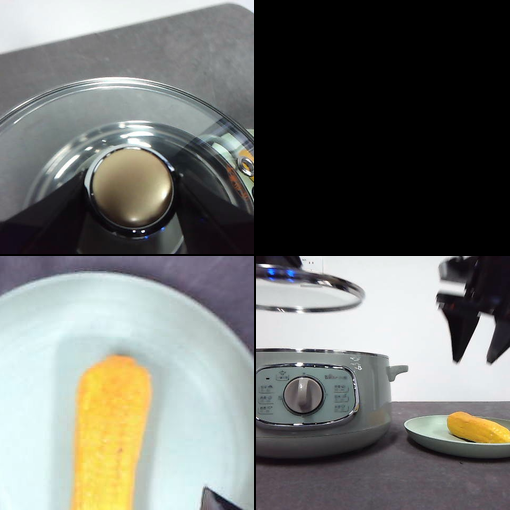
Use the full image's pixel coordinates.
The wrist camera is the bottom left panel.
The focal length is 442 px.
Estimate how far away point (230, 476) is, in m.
0.25
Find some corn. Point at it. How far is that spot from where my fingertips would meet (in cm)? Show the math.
Where the fingertips would meet: pixel (98, 499), depth ≈ 13.4 cm
Corn: pixel (109, 476), depth ≈ 21.9 cm
Ahead = object depth − fingertip depth = 21.9 − 13.4 = 8.5 cm
Right of the fingertips ≈ 0.6 cm
Down from the fingertips ≈ 0.5 cm
Straight-line distance = √(ahead² + right² + down²) = √(8.5² + 0.6² + 0.5²) = 8.5 cm
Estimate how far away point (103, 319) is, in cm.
25.2
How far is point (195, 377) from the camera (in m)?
0.25
